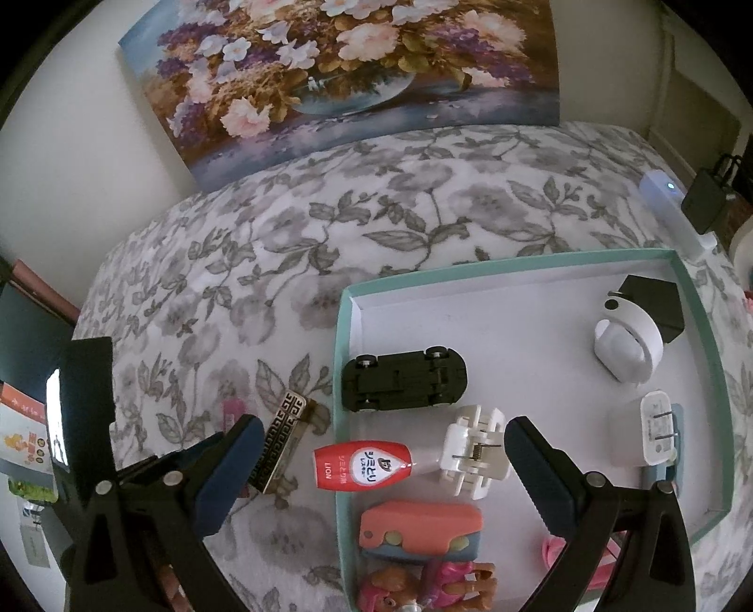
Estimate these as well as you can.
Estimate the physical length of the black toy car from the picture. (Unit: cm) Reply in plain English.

Around 7.6 cm long.

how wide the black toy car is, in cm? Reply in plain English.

Probably around 3.3 cm.

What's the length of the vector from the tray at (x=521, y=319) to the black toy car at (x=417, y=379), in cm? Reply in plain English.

Somewhere around 8.9 cm.

